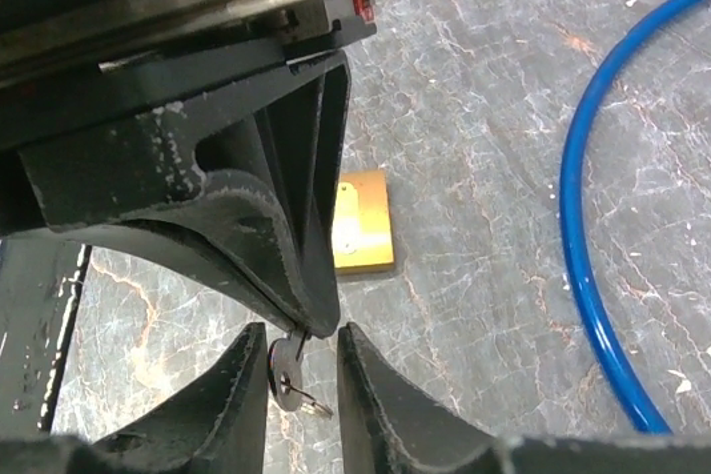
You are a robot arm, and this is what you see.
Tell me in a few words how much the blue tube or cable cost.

Can't tell from a photo.

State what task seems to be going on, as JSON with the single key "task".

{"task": "gripping or handling a small silver metal piece with a ring through it"}

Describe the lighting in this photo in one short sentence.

The scene is brightly lit, with shiny highlights on some of the surfaces.

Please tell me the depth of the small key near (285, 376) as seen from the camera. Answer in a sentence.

The small key near (285, 376) lies at roughly 15.5 cm from the camera.

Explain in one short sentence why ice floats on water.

Ice floats because it is less dense than liquid water.

